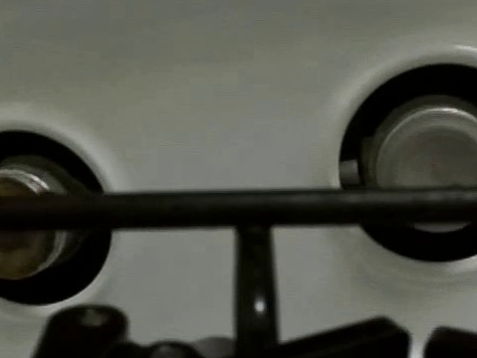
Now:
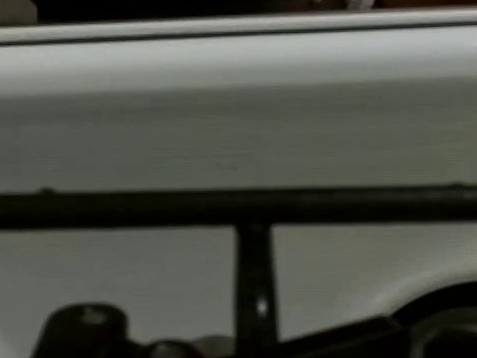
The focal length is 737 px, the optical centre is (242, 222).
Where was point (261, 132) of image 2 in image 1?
out of view
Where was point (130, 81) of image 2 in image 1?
out of view
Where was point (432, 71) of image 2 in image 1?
out of view
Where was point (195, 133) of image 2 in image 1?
out of view
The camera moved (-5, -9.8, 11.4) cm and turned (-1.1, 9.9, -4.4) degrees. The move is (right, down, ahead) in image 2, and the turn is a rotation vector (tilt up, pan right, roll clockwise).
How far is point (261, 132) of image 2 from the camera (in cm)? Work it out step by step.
Match in image 1: out of view, so can't triangulate
Depth ≈ 22.4 cm
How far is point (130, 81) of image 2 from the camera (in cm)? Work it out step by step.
Match in image 1: out of view, so can't triangulate
Depth ≈ 21.2 cm
